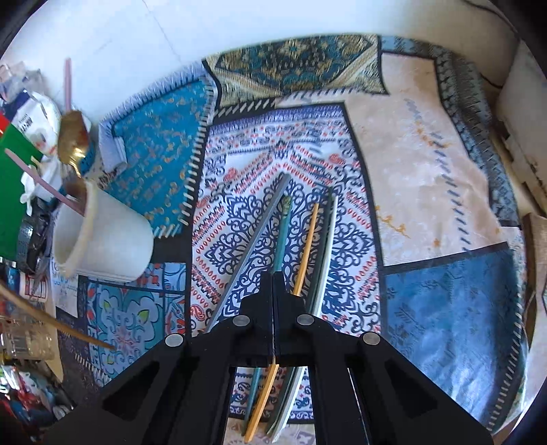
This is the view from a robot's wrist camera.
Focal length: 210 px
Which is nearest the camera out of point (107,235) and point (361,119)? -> Point (107,235).
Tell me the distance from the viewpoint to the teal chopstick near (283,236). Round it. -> About 18 cm.
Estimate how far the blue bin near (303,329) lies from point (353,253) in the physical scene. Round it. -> No blue bin in view, so I can't say.
